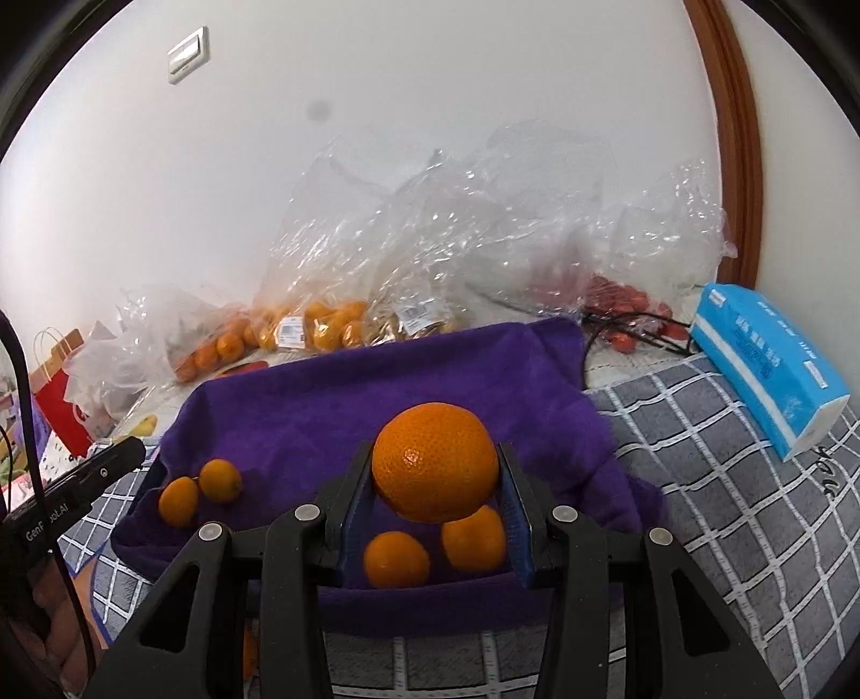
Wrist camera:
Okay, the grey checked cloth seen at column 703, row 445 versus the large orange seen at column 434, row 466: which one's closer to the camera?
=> The large orange
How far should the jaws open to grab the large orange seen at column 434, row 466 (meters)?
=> Roughly 0.040 meters
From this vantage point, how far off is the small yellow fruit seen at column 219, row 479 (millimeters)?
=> Roughly 185 millimeters
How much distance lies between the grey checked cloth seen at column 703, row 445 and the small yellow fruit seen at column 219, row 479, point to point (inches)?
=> Roughly 13.1 inches
